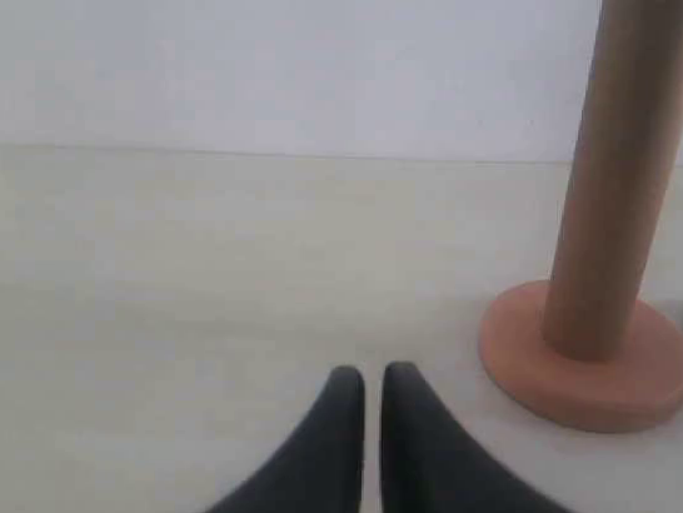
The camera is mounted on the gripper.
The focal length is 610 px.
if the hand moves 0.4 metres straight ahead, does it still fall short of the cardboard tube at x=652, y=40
No.
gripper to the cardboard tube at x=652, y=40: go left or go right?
right
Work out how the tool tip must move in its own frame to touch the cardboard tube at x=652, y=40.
Right: 0.124 metres, up: 0.071 metres and forward: 0.198 metres.
